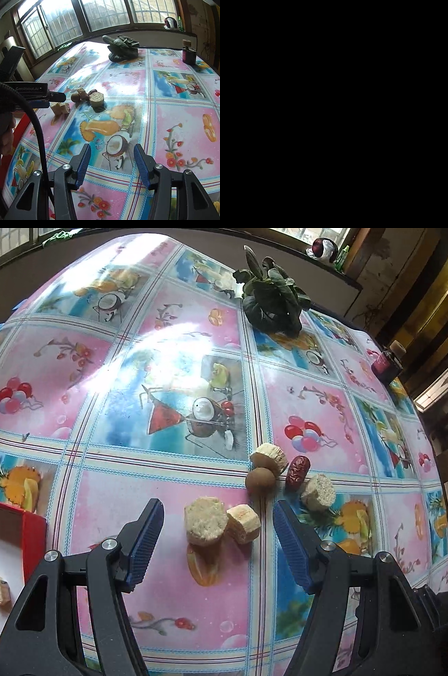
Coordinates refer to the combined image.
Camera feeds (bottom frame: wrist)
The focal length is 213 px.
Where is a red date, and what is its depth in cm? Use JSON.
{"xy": [297, 468], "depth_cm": 16.1}
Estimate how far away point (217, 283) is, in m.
0.295
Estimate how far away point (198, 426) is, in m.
0.174
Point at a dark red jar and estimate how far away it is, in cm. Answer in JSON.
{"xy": [386, 361], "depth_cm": 29.4}
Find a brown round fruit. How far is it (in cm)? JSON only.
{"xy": [260, 480], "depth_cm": 14.4}
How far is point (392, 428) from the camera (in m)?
0.257
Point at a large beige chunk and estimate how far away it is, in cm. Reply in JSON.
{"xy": [203, 521], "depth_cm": 11.7}
